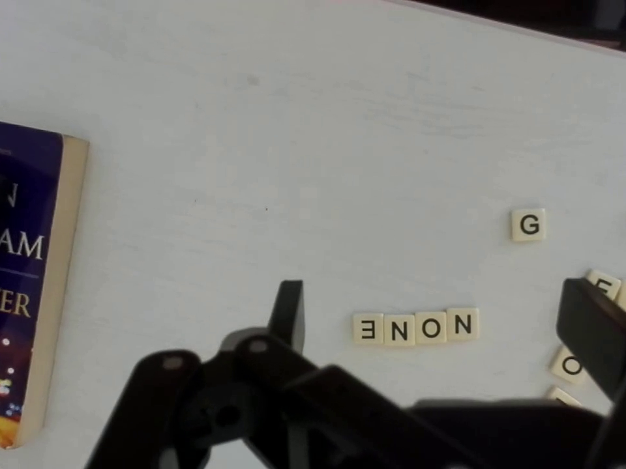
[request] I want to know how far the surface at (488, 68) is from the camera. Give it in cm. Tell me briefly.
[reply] 27.5 cm.
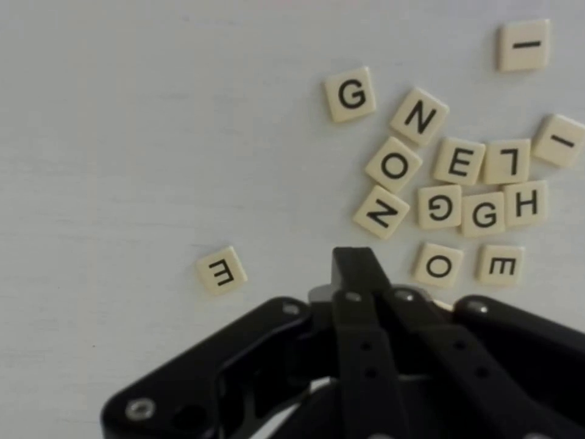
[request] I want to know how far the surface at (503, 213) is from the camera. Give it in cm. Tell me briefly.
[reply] 20.3 cm.
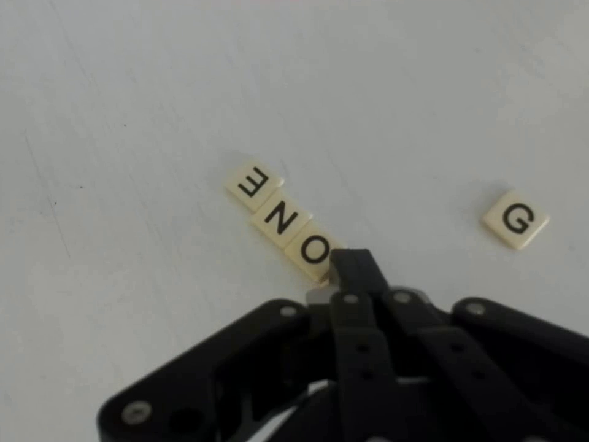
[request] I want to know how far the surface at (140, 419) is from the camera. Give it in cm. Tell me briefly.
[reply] 8.2 cm.
